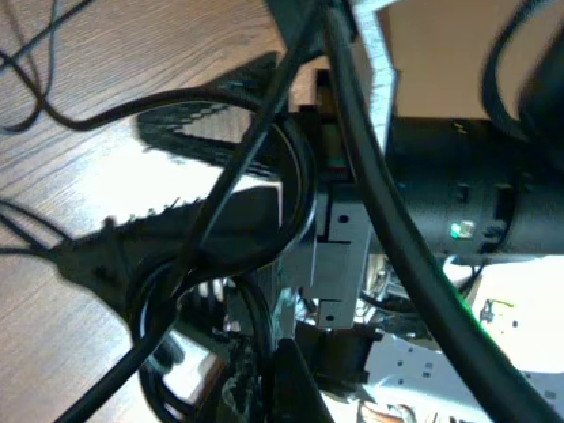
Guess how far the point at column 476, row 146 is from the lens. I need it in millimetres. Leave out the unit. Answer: 157
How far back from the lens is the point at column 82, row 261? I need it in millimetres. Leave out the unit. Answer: 141
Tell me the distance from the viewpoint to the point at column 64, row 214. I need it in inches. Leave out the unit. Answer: 13.1
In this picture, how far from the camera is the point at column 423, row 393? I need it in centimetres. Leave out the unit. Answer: 43.7
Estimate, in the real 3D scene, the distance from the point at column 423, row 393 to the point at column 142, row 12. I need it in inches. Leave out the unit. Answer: 17.2
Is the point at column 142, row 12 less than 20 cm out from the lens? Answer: No
